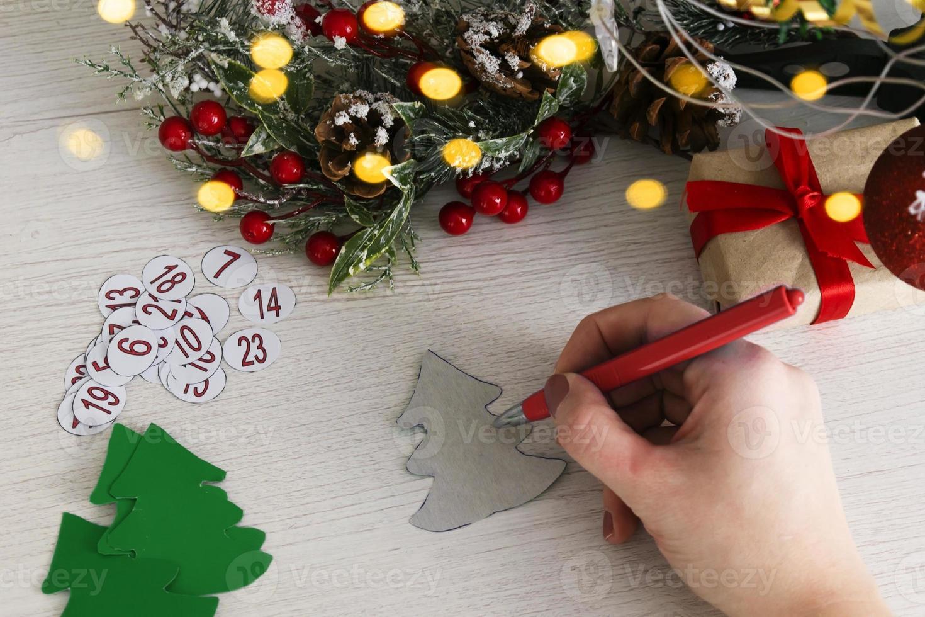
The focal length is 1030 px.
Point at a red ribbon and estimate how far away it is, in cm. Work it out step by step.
Position in the image: (783, 207)
Opposite edges: (692, 181), (871, 266)
Span in the image = √((871 − 692)² + (266 − 181)²) = 198 px
Real span ≈ 8.3 cm
Distance = focal length × real span ÷ span in the image = 1030 × 8.3 ÷ 198 = 43.2 cm
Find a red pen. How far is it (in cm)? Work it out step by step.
Position in the image: (671, 349)
Opposite edges: (494, 424), (802, 293)
Span in the image = √((802 − 494)² + (424 − 293)²) = 335 px
Real span ≈ 12.1 cm
Distance = focal length × real span ÷ span in the image = 1030 × 12.1 ÷ 335 = 37.2 cm
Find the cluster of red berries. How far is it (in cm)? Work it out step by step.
Position in the image: (503, 189)
Opposite edges: (444, 228), (588, 140)
Span in the image = √((588 − 444)² + (228 − 140)²) = 169 px
Real span ≈ 7.5 cm
Distance = focal length × real span ÷ span in the image = 1030 × 7.5 ÷ 169 = 45.7 cm
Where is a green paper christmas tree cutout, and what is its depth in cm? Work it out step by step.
Position in the image: (185, 518)
Opposite edges: (131, 457), (242, 585)
Span in the image = √((242 − 131)² + (585 − 457)²) = 169 px
Real span ≈ 7.0 cm
Distance = focal length × real span ÷ span in the image = 1030 × 7.0 ÷ 169 = 42.7 cm
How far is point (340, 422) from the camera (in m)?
0.440
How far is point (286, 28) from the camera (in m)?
0.434
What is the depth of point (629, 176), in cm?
47.5
